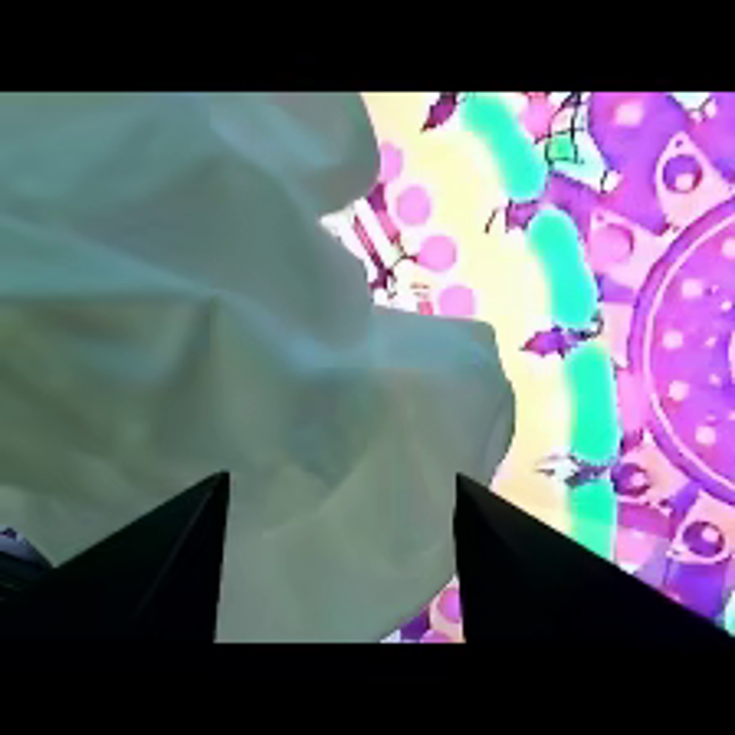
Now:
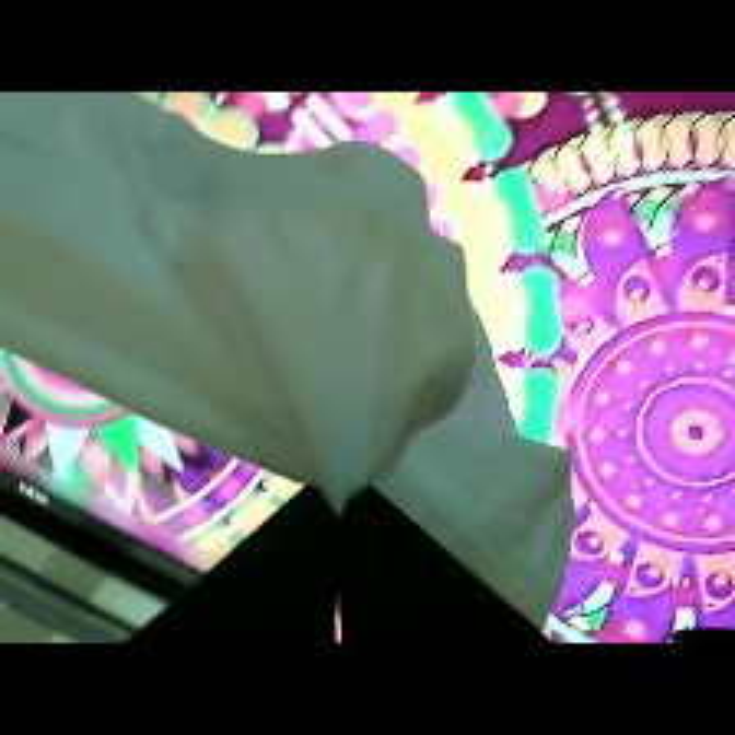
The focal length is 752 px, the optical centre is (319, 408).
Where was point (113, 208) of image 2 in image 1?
out of view
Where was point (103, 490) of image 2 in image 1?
hidden
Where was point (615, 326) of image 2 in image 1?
[661, 238]
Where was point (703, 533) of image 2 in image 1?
out of view
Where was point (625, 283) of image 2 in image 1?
[658, 175]
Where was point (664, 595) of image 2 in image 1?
out of view
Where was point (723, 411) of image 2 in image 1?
out of view
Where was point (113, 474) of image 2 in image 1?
hidden
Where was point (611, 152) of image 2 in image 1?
out of view
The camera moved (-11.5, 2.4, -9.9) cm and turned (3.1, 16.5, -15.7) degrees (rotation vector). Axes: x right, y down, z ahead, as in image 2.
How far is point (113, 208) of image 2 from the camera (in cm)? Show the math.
Match in image 1: out of view, so can't triangulate
Depth by eye ≈ 20.7 cm
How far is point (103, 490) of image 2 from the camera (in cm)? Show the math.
Match in image 1: hidden, so can't triangulate
Depth by eye ≈ 51.4 cm
